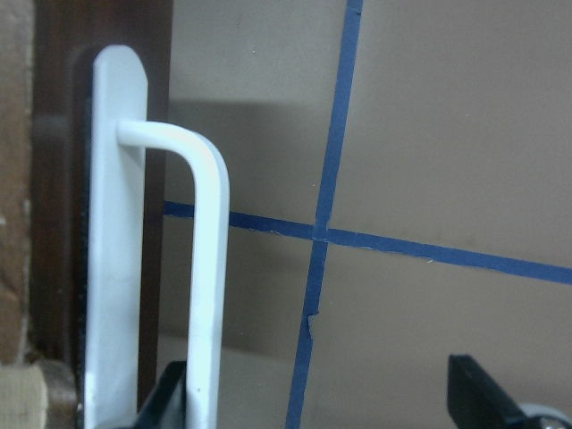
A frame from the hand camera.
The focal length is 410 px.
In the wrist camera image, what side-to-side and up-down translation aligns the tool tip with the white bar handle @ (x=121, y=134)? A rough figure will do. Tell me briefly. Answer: Just 2 in to the left and 3 in up.
